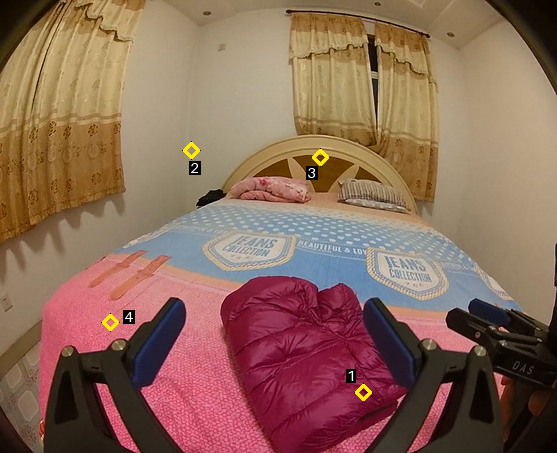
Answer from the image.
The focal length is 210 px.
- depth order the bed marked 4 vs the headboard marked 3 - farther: The headboard
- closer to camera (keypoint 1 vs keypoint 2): Keypoint 1
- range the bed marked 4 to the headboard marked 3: 184.5 cm
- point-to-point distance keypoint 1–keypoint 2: 234.5 cm
